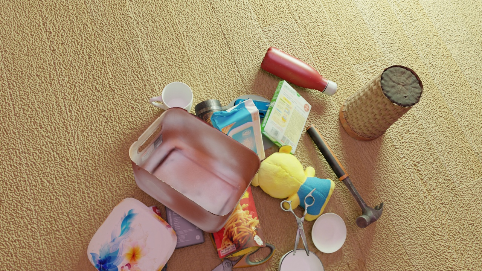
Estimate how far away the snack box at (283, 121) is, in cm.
98.0
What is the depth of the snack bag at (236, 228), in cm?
88.4
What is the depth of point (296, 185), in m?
0.89
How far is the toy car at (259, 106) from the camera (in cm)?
98.4
